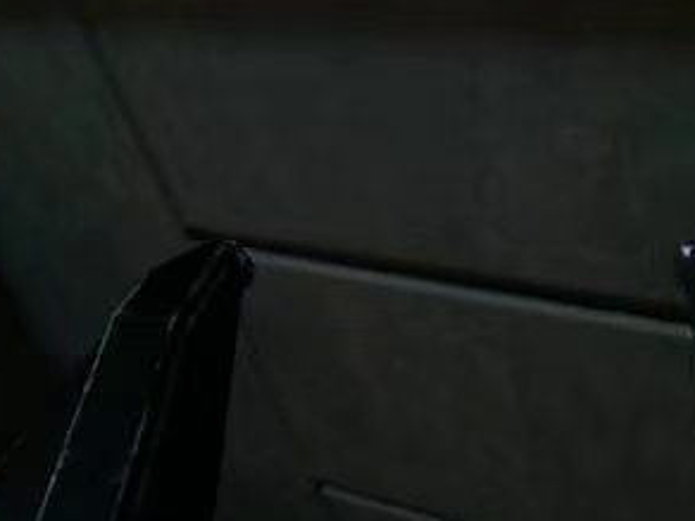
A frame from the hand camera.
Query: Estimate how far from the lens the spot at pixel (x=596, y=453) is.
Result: I'd estimate 49.4 centimetres.
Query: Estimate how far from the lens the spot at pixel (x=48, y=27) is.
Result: I'd estimate 46.9 centimetres.
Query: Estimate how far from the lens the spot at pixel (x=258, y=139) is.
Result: I'd estimate 45.2 centimetres.
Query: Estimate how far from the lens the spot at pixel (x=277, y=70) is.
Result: I'd estimate 41.1 centimetres.
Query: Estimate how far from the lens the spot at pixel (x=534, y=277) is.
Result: I'd estimate 42.4 centimetres.
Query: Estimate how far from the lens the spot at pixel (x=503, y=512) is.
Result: I'd estimate 58.4 centimetres.
